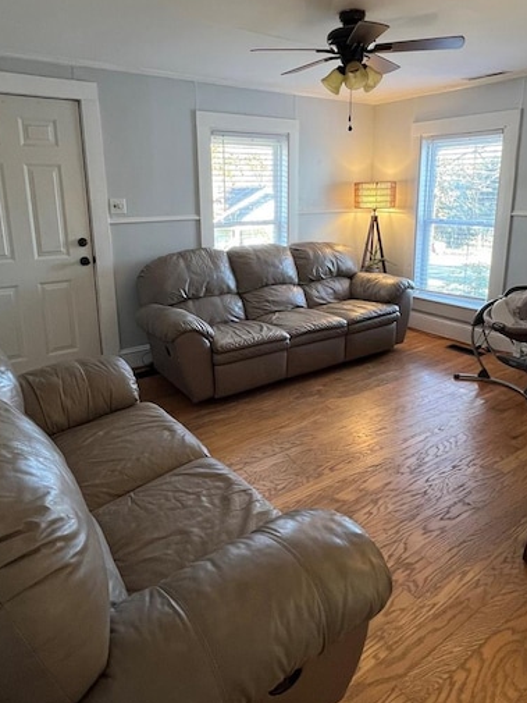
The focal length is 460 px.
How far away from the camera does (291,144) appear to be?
411cm

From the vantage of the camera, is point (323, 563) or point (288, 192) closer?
point (323, 563)

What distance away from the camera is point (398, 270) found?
484 cm

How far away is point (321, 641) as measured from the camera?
0.96 meters

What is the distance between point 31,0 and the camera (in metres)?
2.02

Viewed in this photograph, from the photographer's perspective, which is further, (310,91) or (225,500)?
(310,91)

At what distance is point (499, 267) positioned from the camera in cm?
386

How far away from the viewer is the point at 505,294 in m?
3.63

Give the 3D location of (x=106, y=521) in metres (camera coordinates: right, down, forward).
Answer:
(-0.48, 0.50, 1.48)

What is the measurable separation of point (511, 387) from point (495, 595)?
6.38 feet

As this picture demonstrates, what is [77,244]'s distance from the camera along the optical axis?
331 cm

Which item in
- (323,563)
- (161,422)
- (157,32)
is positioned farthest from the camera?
(157,32)

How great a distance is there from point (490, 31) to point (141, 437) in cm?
286

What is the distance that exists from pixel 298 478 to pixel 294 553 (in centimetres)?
138

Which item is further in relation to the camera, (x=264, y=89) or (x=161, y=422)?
(x=264, y=89)

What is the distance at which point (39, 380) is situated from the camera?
1.95 meters

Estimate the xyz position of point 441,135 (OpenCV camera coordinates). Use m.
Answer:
(1.65, -2.01, 4.04)

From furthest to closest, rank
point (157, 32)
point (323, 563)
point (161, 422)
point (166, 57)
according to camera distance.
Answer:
point (166, 57)
point (157, 32)
point (161, 422)
point (323, 563)

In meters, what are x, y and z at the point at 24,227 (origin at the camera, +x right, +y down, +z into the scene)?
(-1.63, -0.87, 3.09)

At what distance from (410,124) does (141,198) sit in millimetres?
2718

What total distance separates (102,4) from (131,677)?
259 cm

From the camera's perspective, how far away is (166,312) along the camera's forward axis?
3.16 metres

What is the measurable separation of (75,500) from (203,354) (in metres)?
1.95
